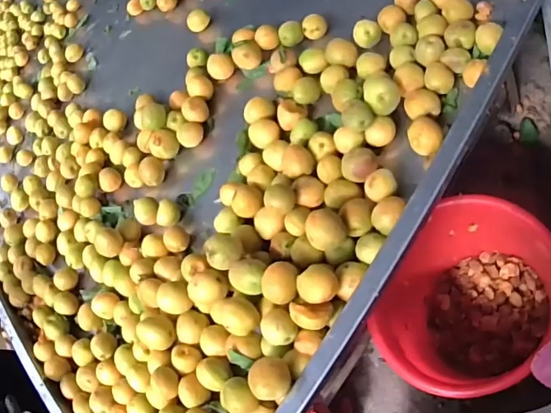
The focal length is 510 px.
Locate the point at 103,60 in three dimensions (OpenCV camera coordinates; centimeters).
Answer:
(-43.2, -34.4, 116.5)

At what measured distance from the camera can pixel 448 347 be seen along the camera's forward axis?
852 mm

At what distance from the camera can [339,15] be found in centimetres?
81.5

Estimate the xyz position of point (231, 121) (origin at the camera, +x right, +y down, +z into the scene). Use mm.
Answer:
(-76, -145, 865)

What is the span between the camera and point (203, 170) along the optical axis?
83.6cm

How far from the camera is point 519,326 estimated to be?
77.6 centimetres

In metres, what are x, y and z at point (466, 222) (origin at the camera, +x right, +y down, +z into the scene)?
(0.303, 0.031, 0.771)

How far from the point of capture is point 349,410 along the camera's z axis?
2.998 ft

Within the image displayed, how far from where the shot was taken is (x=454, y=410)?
82.1cm

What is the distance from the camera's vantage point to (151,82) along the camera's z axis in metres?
1.013

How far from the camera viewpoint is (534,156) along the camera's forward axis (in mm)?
944

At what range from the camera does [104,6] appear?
51.43 inches
